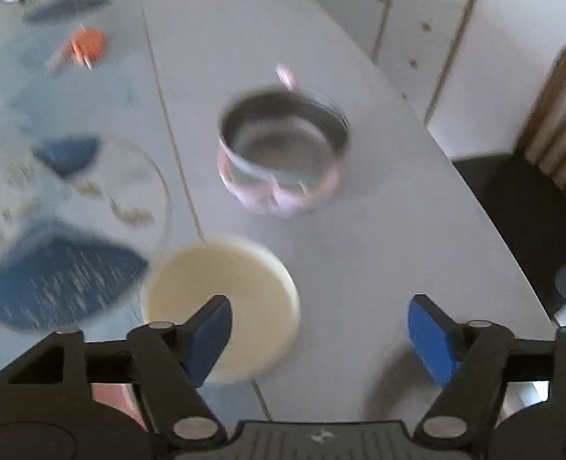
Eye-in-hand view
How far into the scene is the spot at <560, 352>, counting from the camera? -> approximately 7.5 centimetres
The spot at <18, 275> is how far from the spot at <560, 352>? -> approximately 43.1 centimetres
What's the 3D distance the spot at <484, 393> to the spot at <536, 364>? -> approximately 2.4 centimetres
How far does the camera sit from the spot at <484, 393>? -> approximately 6.7 centimetres
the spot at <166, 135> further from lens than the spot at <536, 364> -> yes
